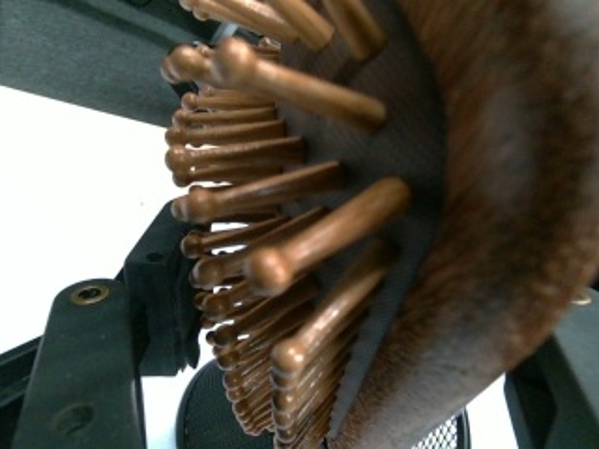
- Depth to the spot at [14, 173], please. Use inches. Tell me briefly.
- Approximately 9 inches.
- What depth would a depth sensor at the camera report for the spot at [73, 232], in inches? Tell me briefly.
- Roughly 8 inches from the viewpoint.
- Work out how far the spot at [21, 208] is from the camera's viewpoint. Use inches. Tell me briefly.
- Maybe 8 inches.
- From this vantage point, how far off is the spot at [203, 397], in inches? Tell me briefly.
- 8 inches.
